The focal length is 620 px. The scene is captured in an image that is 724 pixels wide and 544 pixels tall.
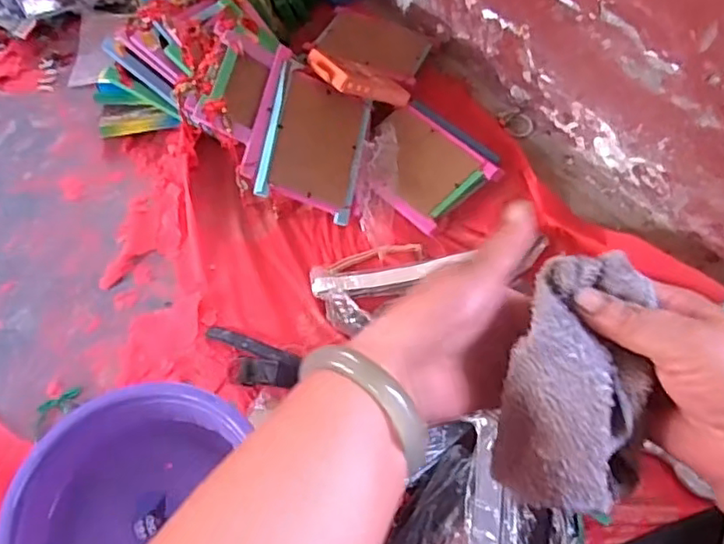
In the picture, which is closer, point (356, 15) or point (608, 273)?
point (608, 273)

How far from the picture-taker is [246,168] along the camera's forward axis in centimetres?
93.3

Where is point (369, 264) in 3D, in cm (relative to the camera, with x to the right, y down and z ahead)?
(1.1, -1.1, 93.4)

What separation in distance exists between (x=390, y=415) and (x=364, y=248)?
0.69m

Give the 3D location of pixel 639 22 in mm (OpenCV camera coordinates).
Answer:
(366, -328, 823)

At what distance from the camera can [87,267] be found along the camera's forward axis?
96.1 centimetres

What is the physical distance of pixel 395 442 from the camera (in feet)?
0.95

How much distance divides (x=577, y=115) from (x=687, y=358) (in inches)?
32.07

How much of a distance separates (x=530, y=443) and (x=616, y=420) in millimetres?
41

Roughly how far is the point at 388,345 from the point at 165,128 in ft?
3.04

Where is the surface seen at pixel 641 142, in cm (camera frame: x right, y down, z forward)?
(42.0, -19.5, 93.9)

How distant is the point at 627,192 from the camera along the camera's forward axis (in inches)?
39.68

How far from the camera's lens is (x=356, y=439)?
0.27 m

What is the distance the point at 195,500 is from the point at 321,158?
752 mm

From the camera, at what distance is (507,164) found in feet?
3.42

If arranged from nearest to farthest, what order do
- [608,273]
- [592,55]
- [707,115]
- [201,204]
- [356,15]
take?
[608,273], [707,115], [592,55], [201,204], [356,15]

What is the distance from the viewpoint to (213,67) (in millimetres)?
965

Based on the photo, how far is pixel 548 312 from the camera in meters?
0.30

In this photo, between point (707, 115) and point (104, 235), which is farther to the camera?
point (104, 235)

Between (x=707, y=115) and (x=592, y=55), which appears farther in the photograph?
(x=592, y=55)

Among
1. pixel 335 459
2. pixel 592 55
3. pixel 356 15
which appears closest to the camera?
pixel 335 459

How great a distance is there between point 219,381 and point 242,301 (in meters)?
0.13

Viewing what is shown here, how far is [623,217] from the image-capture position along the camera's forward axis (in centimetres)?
103.0
